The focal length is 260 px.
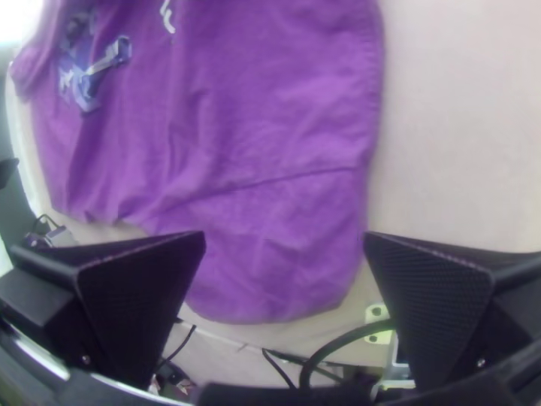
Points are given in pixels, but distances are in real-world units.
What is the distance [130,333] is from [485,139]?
6.80 inches

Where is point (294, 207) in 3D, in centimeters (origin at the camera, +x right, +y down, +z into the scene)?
(1.5, 0.3, 15.6)

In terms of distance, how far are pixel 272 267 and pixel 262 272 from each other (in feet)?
0.04

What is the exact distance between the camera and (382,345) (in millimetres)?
193

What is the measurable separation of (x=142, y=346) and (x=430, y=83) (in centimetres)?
16.3

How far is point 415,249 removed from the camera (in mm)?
68

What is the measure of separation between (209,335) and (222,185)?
0.823ft

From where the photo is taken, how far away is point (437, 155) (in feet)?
0.38

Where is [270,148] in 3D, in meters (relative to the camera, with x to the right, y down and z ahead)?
(0.000, -0.033, 0.153)

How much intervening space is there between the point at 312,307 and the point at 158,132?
7.10 inches

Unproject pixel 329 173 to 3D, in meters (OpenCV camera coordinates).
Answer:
(0.032, -0.016, 0.139)

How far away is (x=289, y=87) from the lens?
133mm

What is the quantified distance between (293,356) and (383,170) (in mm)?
233

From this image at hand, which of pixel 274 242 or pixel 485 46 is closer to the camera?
pixel 485 46

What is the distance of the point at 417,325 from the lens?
6.7cm

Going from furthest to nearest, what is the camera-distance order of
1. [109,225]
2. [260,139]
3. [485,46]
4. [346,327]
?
[109,225] → [346,327] → [260,139] → [485,46]

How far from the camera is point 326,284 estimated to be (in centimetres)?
16.4

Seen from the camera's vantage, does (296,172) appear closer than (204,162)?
Yes

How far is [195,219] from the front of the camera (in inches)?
7.77

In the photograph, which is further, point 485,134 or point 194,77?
point 194,77

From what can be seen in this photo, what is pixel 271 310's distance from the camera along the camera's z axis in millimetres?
190

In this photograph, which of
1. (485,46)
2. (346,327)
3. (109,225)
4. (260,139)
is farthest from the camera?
(109,225)

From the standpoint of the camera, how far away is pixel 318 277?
0.17 meters
